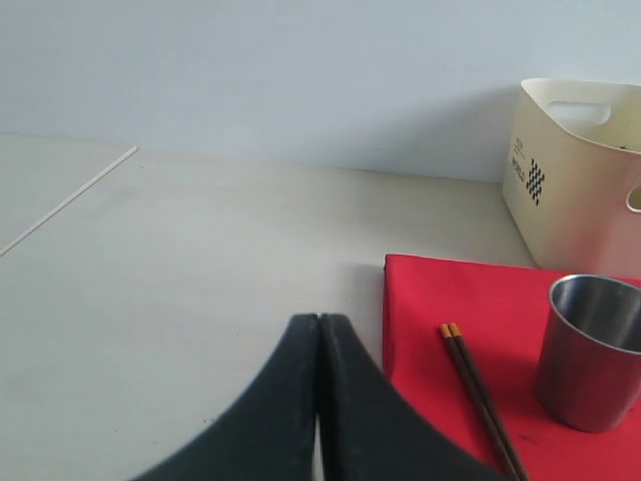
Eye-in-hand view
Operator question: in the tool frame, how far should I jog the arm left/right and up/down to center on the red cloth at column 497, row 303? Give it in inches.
right 6.1 inches and down 5.9 inches

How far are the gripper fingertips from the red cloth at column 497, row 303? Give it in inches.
14.0 inches

